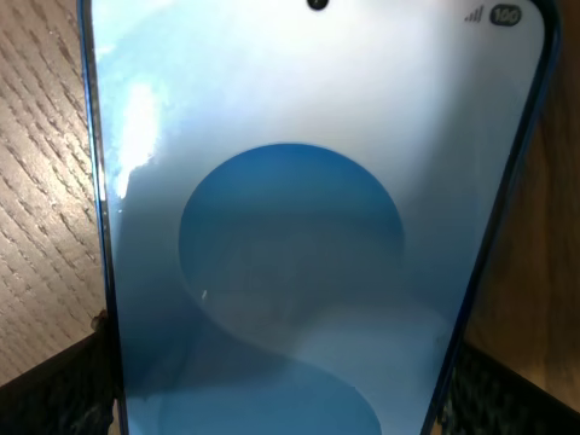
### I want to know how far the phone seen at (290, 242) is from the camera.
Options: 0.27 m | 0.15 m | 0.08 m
0.08 m

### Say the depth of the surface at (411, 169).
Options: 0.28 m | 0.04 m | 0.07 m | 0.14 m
0.07 m

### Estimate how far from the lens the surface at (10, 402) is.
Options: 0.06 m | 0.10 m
0.06 m

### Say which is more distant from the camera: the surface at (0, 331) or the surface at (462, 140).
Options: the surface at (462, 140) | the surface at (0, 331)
the surface at (0, 331)

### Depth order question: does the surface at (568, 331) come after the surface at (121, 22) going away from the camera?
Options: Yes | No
Yes

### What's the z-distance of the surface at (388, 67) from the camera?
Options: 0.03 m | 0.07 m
0.07 m

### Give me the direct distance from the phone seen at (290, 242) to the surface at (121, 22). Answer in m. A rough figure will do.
0.05 m

